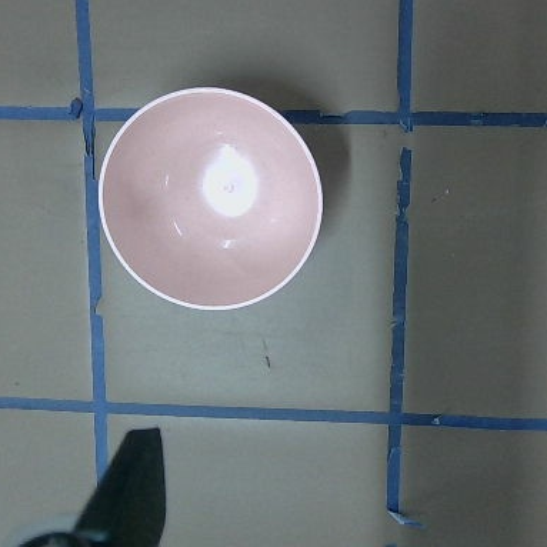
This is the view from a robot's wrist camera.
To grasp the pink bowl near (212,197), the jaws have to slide left.
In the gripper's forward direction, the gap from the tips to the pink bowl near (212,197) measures 34.4cm.
